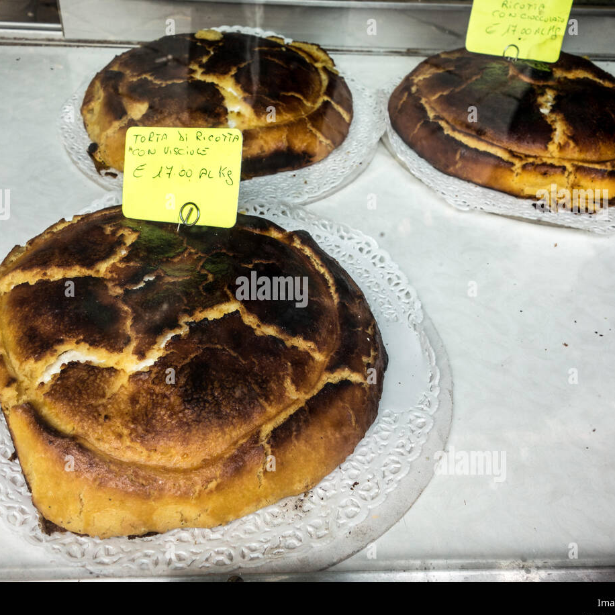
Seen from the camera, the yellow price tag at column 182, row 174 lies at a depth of forty-nine centimetres.
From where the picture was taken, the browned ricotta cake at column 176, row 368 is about forty-four centimetres away.
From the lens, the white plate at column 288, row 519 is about forty-four centimetres away.
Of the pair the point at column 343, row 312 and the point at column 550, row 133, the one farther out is the point at column 550, row 133.
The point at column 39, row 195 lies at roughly sixty-four centimetres from the camera.
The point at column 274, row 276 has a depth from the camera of forty-nine centimetres.
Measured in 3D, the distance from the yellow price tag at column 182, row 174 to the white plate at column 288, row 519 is twenty-three centimetres.
